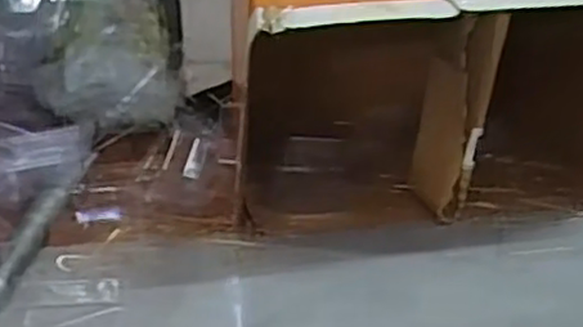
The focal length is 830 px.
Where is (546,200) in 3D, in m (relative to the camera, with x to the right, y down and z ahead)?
(0.248, 0.036, 0.785)

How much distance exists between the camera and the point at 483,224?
747 mm

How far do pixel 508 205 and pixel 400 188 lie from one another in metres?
0.105

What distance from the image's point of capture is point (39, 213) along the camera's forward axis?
704mm

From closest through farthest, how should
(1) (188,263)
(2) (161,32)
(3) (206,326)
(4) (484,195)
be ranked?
(3) (206,326) → (1) (188,263) → (4) (484,195) → (2) (161,32)

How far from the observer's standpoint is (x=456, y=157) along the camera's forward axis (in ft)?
2.379

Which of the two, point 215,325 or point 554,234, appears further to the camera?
point 554,234

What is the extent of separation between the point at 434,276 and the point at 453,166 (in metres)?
0.112

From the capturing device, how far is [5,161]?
0.783 metres

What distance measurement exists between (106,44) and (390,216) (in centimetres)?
35.4

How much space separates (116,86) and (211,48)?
139 millimetres

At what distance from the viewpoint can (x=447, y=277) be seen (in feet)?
2.176

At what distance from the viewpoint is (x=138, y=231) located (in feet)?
2.416

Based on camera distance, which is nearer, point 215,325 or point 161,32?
point 215,325

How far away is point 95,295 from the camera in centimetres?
62.9

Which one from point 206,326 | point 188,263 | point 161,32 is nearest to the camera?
point 206,326

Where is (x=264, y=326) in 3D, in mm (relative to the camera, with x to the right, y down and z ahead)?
(-20, 120, 613)

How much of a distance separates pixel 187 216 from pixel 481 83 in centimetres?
29.3

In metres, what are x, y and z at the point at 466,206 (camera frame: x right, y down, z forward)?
(0.164, 0.040, 0.762)

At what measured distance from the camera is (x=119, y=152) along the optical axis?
912 millimetres

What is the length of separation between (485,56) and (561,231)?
17.9 centimetres

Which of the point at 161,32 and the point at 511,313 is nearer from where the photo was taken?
the point at 511,313

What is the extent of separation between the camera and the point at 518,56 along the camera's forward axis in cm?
104.1
